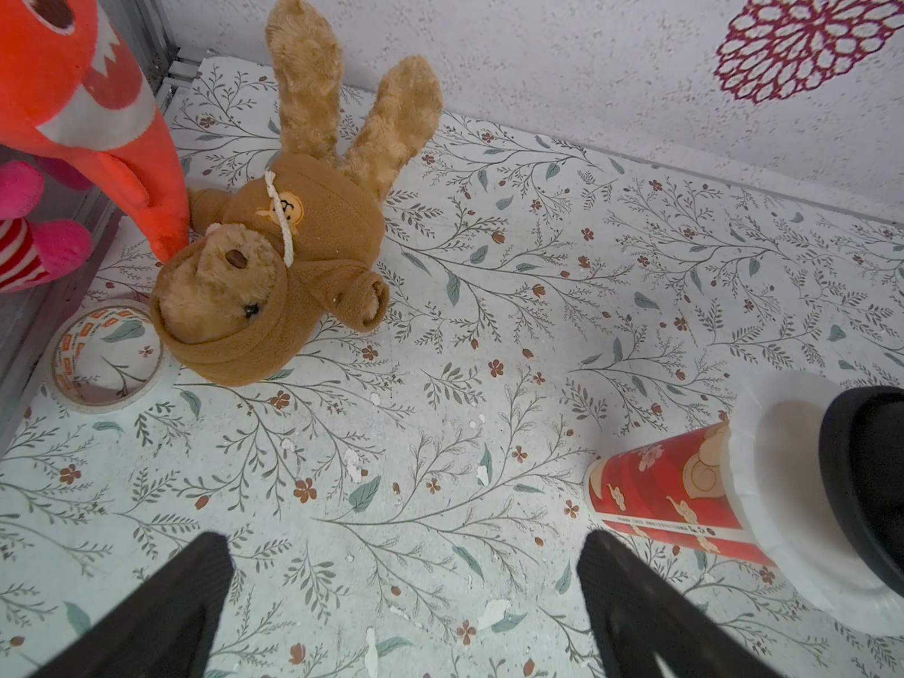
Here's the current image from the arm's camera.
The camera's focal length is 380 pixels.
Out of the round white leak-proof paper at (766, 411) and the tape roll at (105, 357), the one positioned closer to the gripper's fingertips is the round white leak-proof paper.
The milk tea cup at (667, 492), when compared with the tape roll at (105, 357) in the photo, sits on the right.
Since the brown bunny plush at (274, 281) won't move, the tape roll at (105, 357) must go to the right in the image to meet it.
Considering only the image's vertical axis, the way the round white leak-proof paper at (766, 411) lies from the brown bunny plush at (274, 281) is down.
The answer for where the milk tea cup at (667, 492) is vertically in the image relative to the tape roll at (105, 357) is down.
